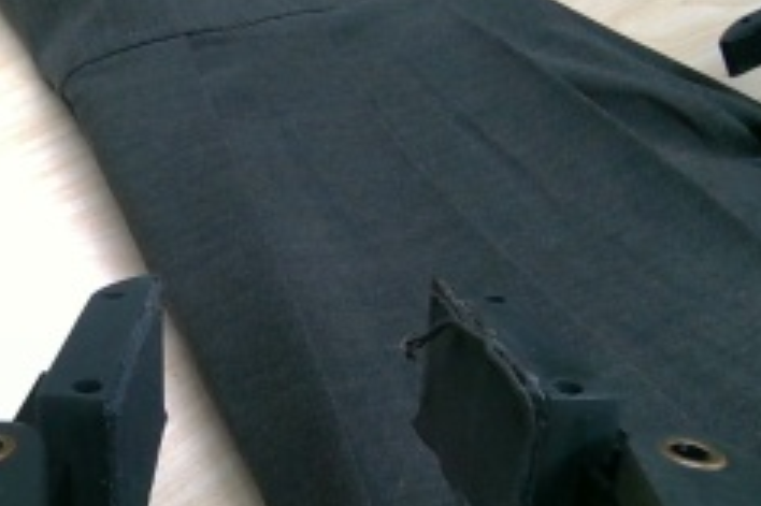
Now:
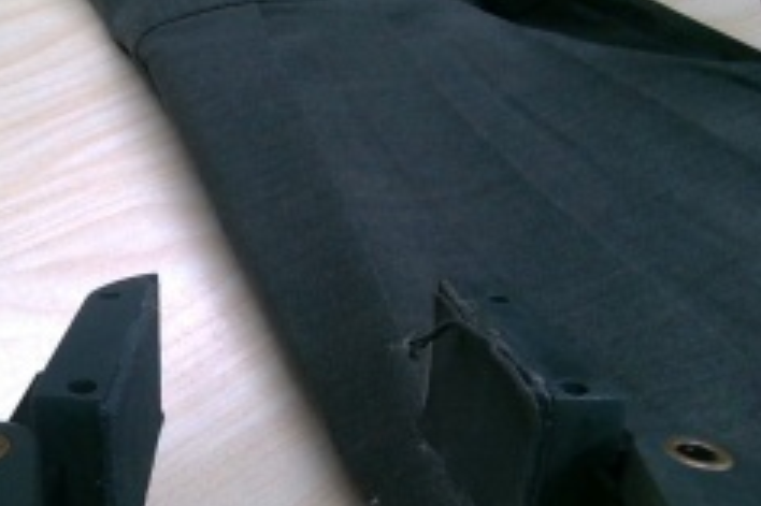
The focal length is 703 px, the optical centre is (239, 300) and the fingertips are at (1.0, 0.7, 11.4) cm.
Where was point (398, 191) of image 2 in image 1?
[338, 239]
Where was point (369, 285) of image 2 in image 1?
[301, 354]
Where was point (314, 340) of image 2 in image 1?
[248, 411]
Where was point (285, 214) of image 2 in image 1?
[215, 274]
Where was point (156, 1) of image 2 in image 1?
[81, 38]
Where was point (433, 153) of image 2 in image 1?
[376, 192]
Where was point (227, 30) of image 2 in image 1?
[154, 68]
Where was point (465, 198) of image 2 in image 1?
[409, 244]
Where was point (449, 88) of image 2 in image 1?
[397, 111]
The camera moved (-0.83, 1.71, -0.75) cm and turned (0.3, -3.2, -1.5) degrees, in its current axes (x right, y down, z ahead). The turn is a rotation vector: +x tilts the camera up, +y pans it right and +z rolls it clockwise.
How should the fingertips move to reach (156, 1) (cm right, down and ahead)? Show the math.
Same point in image 1: (81, 38)
Lens distortion: small
Corrected for the turn = (81, 38) rotated by (-0.3, 3.2, 1.5) degrees = (129, 41)
Disparity in y = 41 - 1 = 40 px
Pixels from centre = 41 - 300 = -259 px
Depth = (focal length · move down - pixels from centre · move ahead) / disparity = (703 · 1.71 - (-259) · (-0.75)) / 40 = (1202.13 - 194.25) / 40 = 1007.88 / 40 = 25.2 cm
Right of the camera = (x - centre x) · depth / focal length = (156 - 239) · 25.2 / 703 = -3.0 cm
Down from the camera = (y - centre y) · depth / focal length = (1 - 300) · 25.2 / 703 = -10.7 cm
Offset = (right, down, depth) - fingertips = (-3.0, -10.7, 25.2) - (1.0, 0.7, 11.4) = (-4.0, -11.4, 13.8) cm
Between the fingers? no
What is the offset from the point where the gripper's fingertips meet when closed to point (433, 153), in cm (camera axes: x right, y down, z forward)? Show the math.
Same point in image 1: (376, 192)
Lens distortion: small
Corrected for the turn = (376, 192) rotated by (-0.3, 3.2, 1.5) degrees = (420, 199)
Disparity in y = 199 - 153 = 46 px
Pixels from centre = 199 - 300 = -101 px
Depth = (focal length · move down - pixels from centre · move ahead) / disparity = (703 · 1.71 - (-101) · (-0.75)) / 46 = (1202.13 - 75.75) / 46 = 1126.38 / 46 = 24.5 cm
Right of the camera = (x - centre x) · depth / focal length = (433 - 239) · 24.5 / 703 = 6.8 cm
Down from the camera = (y - centre y) · depth / focal length = (153 - 300) · 24.5 / 703 = -5.1 cm
Offset = (right, down, depth) - fingertips = (6.8, -5.1, 24.5) - (1.0, 0.7, 11.4) = (5.8, -5.8, 13.1) cm
Between the fingers? no
